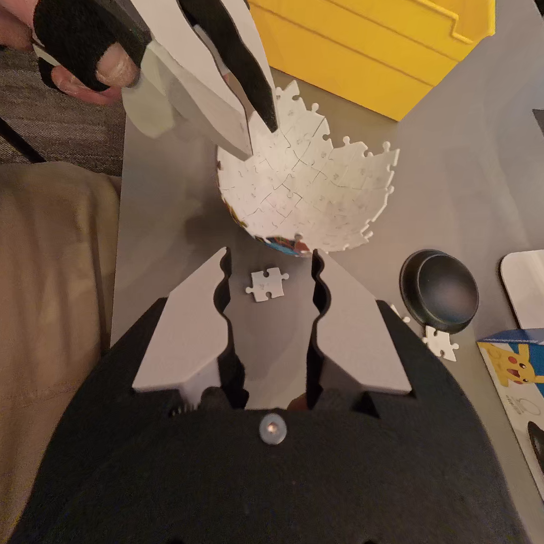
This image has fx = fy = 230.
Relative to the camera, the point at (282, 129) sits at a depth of one hundred ninety-eight millimetres.
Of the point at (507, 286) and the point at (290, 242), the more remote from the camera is the point at (507, 286).
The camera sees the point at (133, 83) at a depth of one hundred eight millimetres.
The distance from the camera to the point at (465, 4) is two hundred forty-three millimetres.
